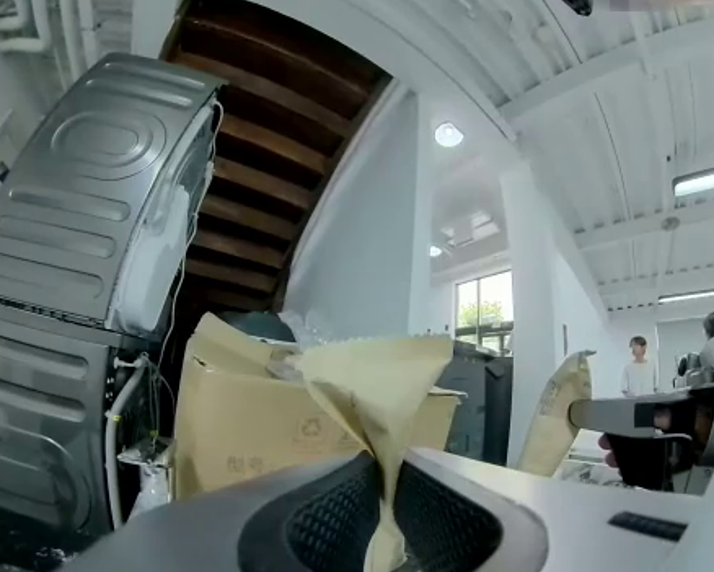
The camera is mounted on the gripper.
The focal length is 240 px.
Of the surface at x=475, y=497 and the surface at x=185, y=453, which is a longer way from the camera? The surface at x=185, y=453
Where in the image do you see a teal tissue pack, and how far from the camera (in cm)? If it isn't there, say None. None
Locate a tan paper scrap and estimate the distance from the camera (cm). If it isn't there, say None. x=365, y=383, 8.3 centimeters
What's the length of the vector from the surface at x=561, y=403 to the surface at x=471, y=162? 237.6 centimeters
